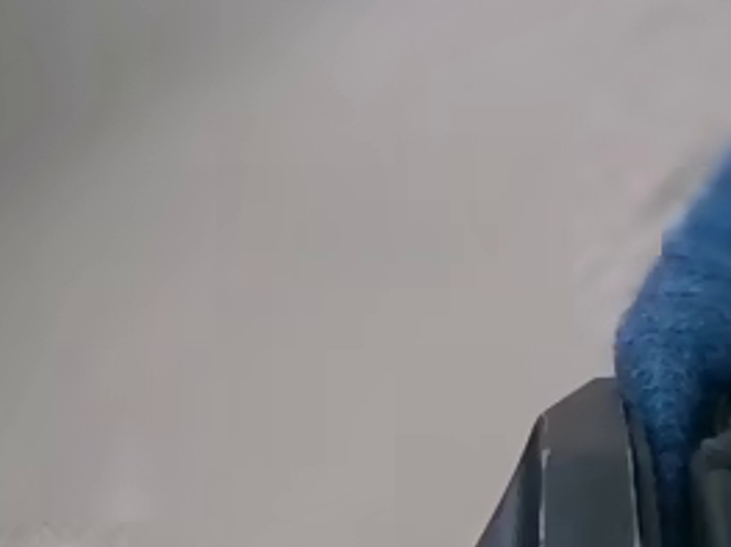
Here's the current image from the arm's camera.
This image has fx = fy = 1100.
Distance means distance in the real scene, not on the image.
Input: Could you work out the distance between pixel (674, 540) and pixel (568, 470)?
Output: 9 millimeters.
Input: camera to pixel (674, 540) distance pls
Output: 73 millimeters.
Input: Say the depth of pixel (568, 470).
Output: 72 millimeters.
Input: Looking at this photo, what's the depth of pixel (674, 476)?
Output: 76 millimeters.
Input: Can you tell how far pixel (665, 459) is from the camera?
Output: 77 millimeters.
